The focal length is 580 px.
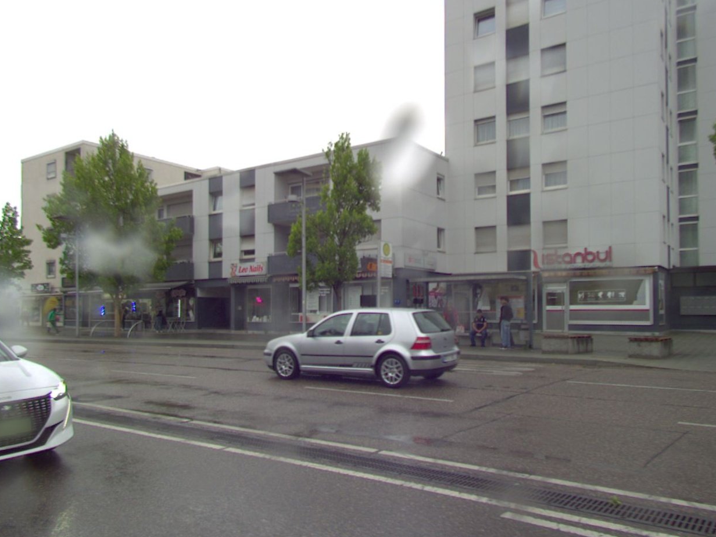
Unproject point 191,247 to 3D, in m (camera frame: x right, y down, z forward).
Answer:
(-10.25, -1.22, 35.37)

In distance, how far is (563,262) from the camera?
27.9m

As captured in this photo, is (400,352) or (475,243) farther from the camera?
(475,243)

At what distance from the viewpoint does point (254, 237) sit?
32359 mm

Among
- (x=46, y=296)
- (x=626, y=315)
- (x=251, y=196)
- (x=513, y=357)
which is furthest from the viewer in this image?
(x=46, y=296)

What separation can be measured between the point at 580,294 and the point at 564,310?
1022 millimetres

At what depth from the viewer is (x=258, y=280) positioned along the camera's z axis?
1252 inches

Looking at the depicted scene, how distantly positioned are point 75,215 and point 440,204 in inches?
773

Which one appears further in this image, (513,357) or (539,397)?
(513,357)

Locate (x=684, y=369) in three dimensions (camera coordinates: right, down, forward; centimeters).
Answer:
(671, 204, 1210)

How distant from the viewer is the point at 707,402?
8.26 m

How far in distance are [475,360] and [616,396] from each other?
7.48 feet

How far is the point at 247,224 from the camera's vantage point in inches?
1293

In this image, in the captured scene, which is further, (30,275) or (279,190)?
(30,275)

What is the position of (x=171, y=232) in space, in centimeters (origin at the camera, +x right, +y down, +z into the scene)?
(-1059, -199, 3268)

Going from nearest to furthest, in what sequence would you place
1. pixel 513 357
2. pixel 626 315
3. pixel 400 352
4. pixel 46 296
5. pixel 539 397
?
pixel 539 397
pixel 400 352
pixel 513 357
pixel 626 315
pixel 46 296

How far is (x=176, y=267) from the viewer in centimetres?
3550

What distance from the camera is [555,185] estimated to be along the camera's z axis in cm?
2858

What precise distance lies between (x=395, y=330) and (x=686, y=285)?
78.0ft

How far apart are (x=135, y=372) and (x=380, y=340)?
6.35 metres

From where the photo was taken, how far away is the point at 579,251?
27.5 metres

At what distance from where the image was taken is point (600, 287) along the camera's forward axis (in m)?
31.6

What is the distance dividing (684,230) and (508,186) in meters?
10.1
